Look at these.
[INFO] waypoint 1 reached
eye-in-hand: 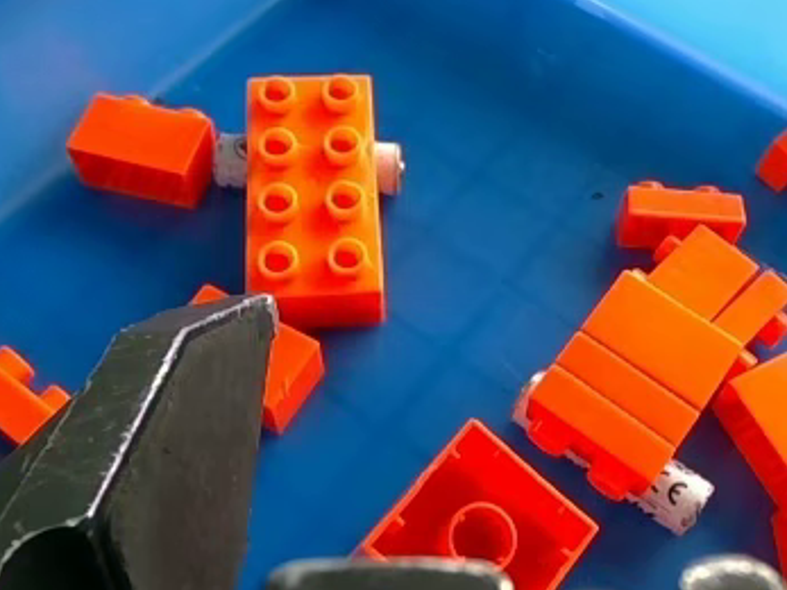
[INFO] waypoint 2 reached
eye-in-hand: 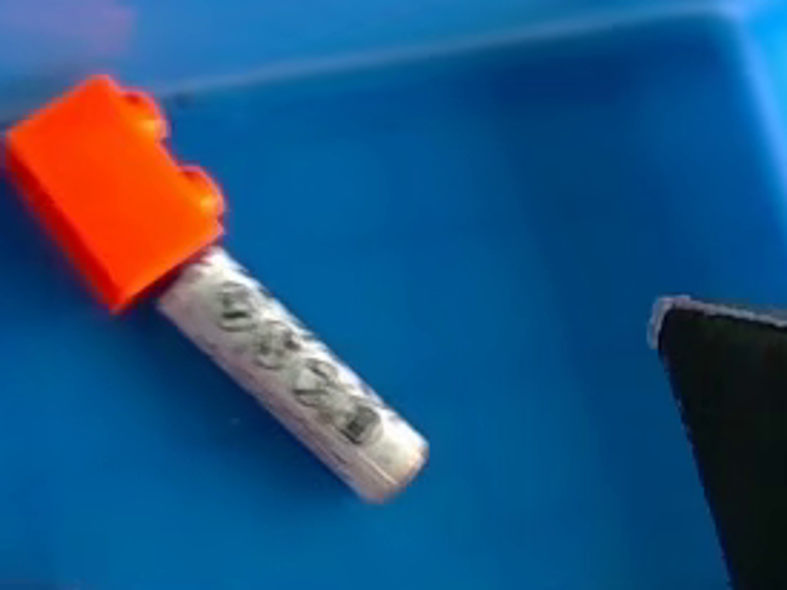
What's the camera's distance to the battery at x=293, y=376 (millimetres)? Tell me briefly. 168 mm.
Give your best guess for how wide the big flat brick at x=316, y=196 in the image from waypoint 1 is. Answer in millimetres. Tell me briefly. Around 29 mm, I'd say.
